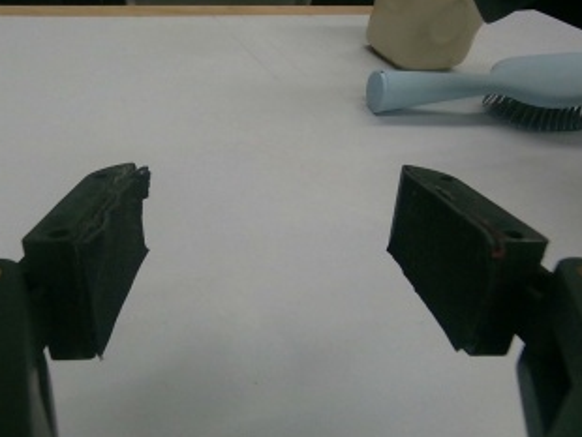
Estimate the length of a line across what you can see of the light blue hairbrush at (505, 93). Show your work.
Physical size ≈ 4.8 cm
Opposite edges: (505, 59), (505, 119)
Apparent size = 119 - 59 = 60 px
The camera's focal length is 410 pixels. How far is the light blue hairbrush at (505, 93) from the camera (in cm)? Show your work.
Depth = focal length × physical size / apparent size = 410 × 4.8 / 60 = 32.8 cm
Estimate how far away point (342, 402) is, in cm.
14.6
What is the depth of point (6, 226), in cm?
18.7
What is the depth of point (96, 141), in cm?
24.4
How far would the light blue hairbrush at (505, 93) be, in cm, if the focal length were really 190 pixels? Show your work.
Depth = focal length × physical size / apparent size = 190 × 4.8 / 60 = 15.2 cm
